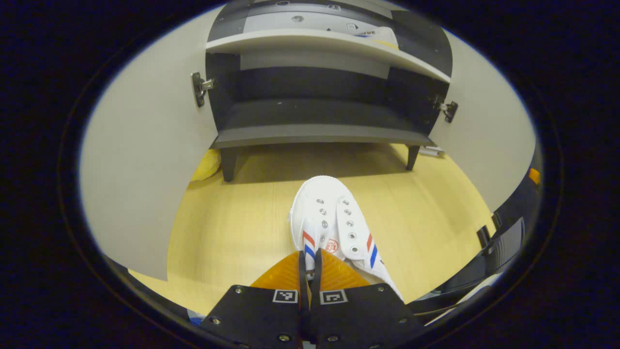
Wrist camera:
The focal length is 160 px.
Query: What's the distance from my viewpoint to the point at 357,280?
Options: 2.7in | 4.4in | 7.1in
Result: 2.7in
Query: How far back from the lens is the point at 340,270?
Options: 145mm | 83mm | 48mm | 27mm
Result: 83mm
